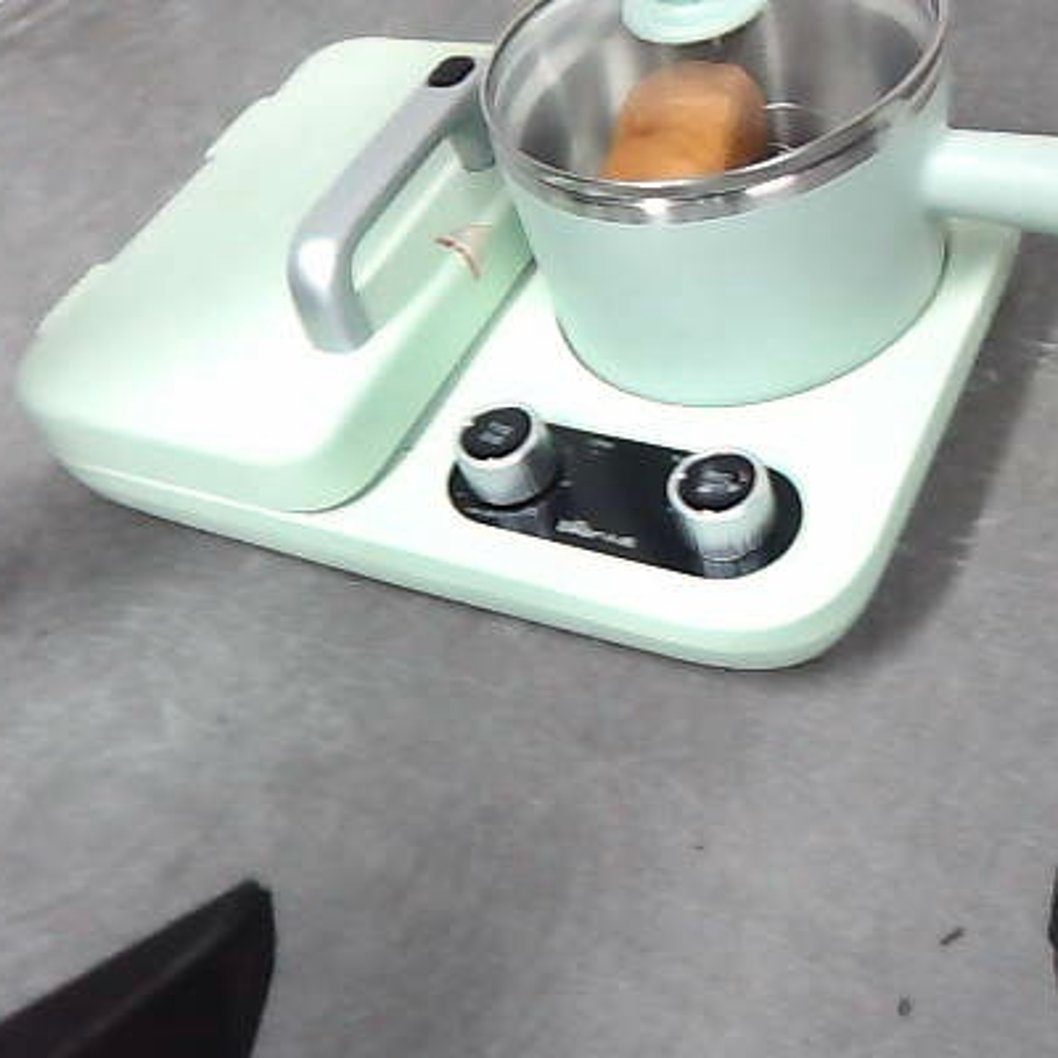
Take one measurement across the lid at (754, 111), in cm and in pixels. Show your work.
Actual size: about 14.4 cm
Opposite edges: (485, 111), (911, 111)
Apparent size = 911 - 485 = 426 px
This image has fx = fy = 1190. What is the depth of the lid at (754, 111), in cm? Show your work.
Distance from the camera = focal length * actual size / apparent size = 1190 * 14.4 / 426 = 40.2 cm
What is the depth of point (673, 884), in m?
0.385
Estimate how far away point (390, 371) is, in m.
0.438
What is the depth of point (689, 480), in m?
0.388
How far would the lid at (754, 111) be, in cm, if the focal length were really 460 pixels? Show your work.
Distance from the camera = focal length * actual size / apparent size = 460 * 14.4 / 426 = 15.5 cm
